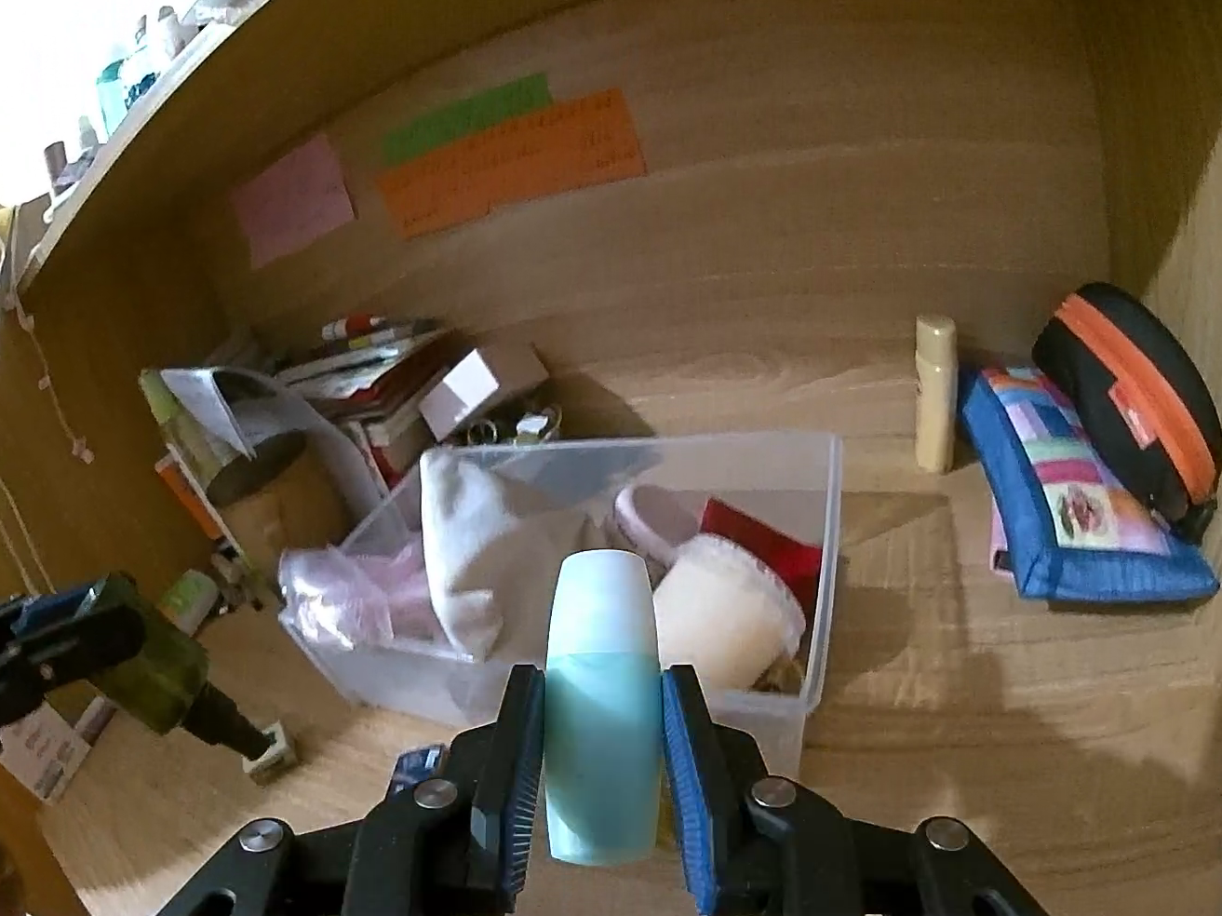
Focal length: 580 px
The answer for where the white cloth at (467, 558) is vertically in the image relative to the cream tube is down.
Vertical direction in the photo, the cream tube to the pink bag at (346, 602): down.
The way the cream tube must go, vertically in the frame, to land at the white tub at (726, 612) is down.
If the pink bag at (346, 602) were picked up and set down at the white cap at (603, 603), it would have traveled across the image to the right.
Along the camera's depth axis, the white cap at (603, 603) relative to the white tub at (726, 612) is closer.
Relative to the white tub at (726, 612), the pink bag at (346, 602) is on the left in the image.
The side of the image the pink bag at (346, 602) must move toward to reach the cream tube is the right.
Pushing the white cloth at (467, 558) to the white cap at (603, 603) moves it, in depth from the camera, closer
